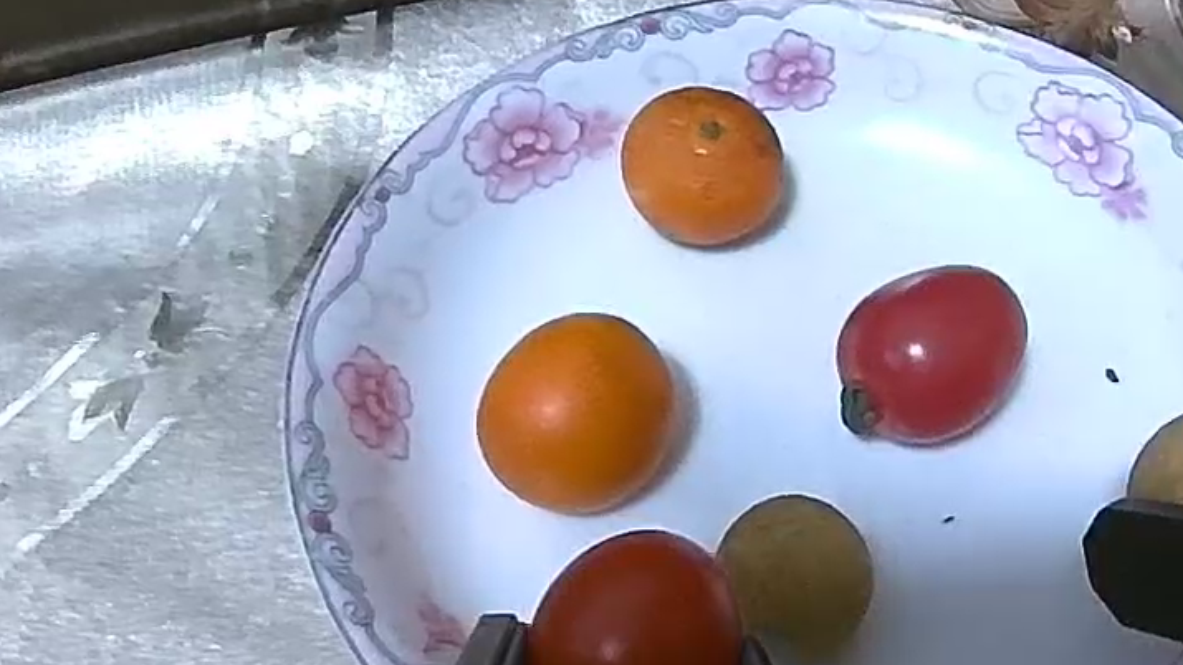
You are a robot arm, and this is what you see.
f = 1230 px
[INFO] the white flowered plate at (937,139) distance to camera: 24.9 centimeters.
[INFO] straight-line distance the small red tomato at (937,341) to the white flowered plate at (937,139): 6.6 centimeters.
[INFO] width of the orange fruit at (578,401) in scene: 3.2 centimeters.
[INFO] estimated depth of the orange fruit at (578,401): 19.6 centimeters.
[INFO] width of the small red tomato at (937,341) in scene: 3.2 centimeters.
